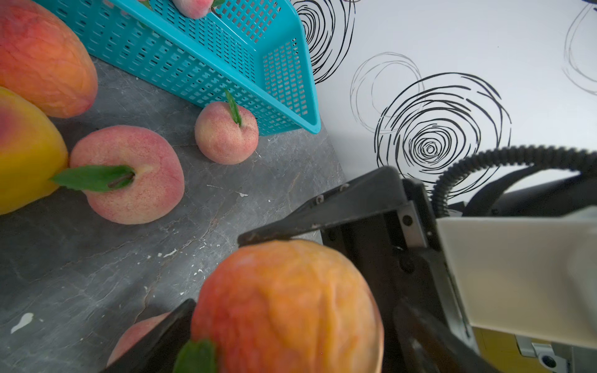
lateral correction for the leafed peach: left
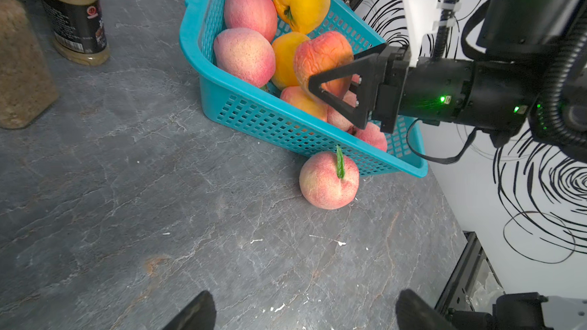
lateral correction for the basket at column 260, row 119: left
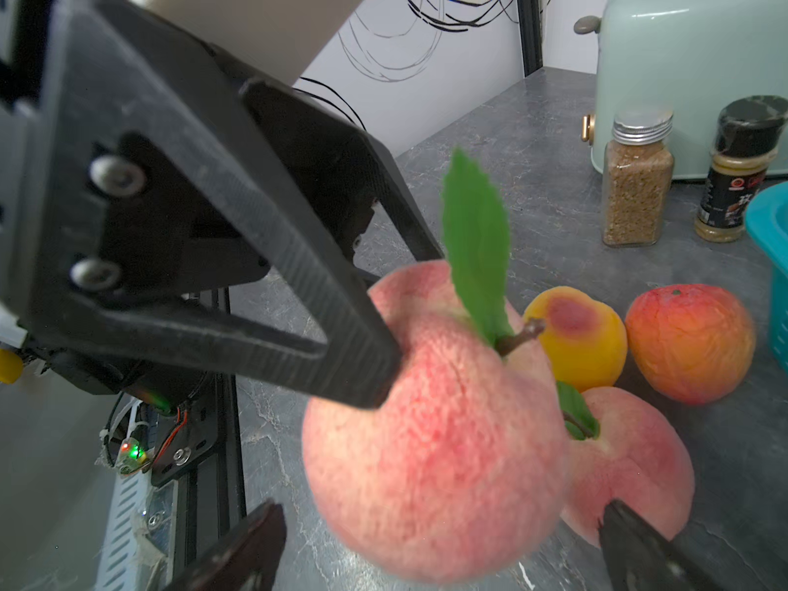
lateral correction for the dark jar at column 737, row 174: right
